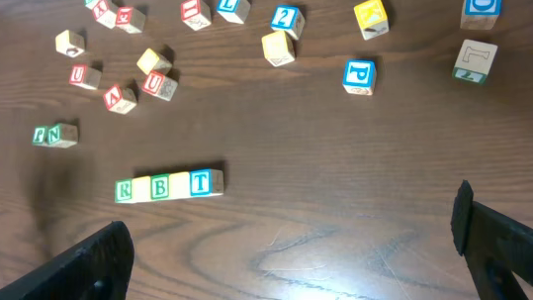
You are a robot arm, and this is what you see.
- What horizontal-and-vertical displacement aligns the gripper with the yellow block near 370,9 (inches)? Round it.
- Right 4 in, up 1 in
- What's the remaining forward stroke to the yellow block near 370,9 (inches)? Round it.
- Approximately 12 in
- up/down in my cam frame to face the red-lettered cube near 194,8
- Up
- How much more must the gripper move forward for its fingers to be level with the red-lettered cube near 194,8 (inches)? Round it.
- Approximately 16 in
- How far do I need to slide sideways to line up with the red-lettered cube near 194,8 (inches)? Round it.
- Left 5 in
